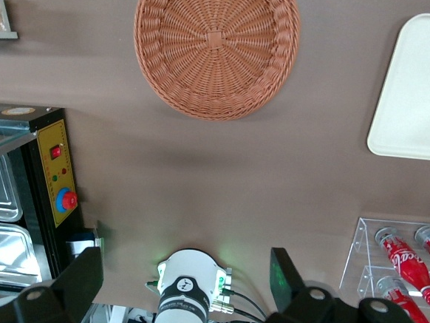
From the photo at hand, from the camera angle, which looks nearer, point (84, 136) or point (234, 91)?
point (234, 91)

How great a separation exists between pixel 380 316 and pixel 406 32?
583mm

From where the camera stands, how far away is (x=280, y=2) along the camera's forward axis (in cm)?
48.3

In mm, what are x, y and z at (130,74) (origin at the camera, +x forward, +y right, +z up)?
(595, -178, 181)

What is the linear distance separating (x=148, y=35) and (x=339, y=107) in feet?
1.31

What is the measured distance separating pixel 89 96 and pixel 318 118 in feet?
1.61

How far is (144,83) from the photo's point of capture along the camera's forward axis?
23.61 inches

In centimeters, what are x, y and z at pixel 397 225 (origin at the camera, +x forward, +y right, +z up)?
(67.0, 42.4, -14.8)

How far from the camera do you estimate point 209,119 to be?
56.1cm

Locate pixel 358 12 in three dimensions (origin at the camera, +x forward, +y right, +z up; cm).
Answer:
(51.2, 25.5, 26.5)

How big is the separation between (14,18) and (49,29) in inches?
2.87

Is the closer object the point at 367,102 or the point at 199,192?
the point at 367,102

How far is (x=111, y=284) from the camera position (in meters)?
0.85

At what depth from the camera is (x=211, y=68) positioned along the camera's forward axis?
0.56 m

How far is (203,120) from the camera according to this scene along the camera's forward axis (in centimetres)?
61.9

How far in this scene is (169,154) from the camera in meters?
0.66

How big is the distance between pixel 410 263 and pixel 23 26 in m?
0.91

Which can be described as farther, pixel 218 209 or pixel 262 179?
pixel 218 209

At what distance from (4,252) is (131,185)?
34.2cm

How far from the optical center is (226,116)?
0.56m

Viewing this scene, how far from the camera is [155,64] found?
0.55 m
